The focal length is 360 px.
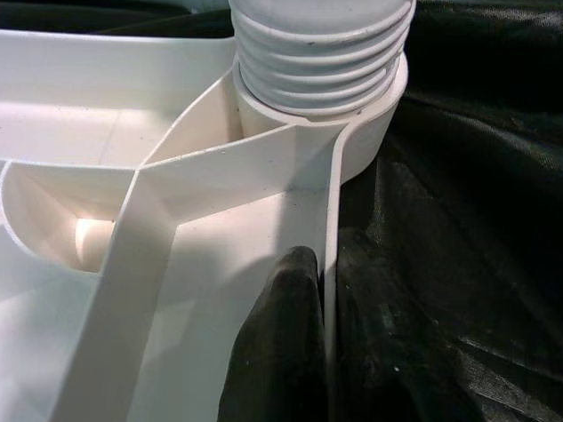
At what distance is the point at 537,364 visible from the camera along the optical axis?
0.326 ft

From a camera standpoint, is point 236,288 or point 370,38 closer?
point 370,38

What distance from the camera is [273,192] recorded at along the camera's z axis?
136 millimetres

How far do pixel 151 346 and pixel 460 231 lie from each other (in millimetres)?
108

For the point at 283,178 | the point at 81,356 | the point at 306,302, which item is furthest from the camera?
the point at 283,178

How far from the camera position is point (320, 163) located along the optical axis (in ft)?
0.406

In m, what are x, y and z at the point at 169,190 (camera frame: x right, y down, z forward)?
(-0.039, -0.007, 0.125)

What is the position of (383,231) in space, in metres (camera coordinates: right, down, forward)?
(0.036, 0.007, 0.127)

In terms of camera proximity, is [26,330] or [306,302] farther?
[26,330]

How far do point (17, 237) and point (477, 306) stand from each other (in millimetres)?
148

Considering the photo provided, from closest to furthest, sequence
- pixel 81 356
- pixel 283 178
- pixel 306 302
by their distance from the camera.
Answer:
1. pixel 306 302
2. pixel 81 356
3. pixel 283 178

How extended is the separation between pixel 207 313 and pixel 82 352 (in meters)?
0.037

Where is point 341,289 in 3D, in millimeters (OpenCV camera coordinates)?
(12, 15, 71)

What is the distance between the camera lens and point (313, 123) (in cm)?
10.8

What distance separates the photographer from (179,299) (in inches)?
4.77

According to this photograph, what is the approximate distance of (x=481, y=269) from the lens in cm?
11.4

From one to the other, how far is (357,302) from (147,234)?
0.269 ft

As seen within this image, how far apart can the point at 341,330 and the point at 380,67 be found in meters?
0.065

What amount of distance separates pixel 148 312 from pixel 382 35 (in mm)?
105

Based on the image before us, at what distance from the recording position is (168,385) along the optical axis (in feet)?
0.355

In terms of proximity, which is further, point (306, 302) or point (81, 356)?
point (81, 356)

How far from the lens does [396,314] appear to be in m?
0.061

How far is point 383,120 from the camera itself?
0.373 ft
